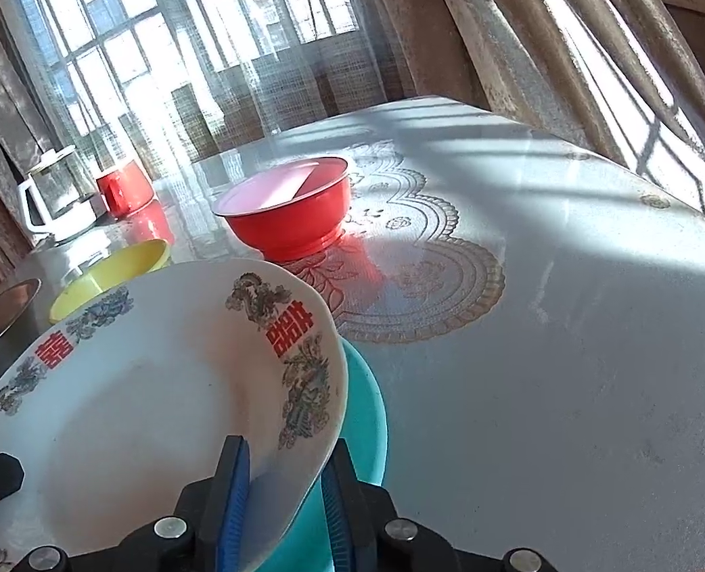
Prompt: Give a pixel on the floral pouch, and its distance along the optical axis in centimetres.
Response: can't see any floral pouch

Prompt: the depth at the white handle (centimetres)?
Response: 59.6

Prompt: Give the pixel coordinates of the red mug.
Response: (122, 191)

Prompt: Straight-line distance, the spot at (554, 106) to the spot at (562, 81) (centimetres)?
Response: 6.6

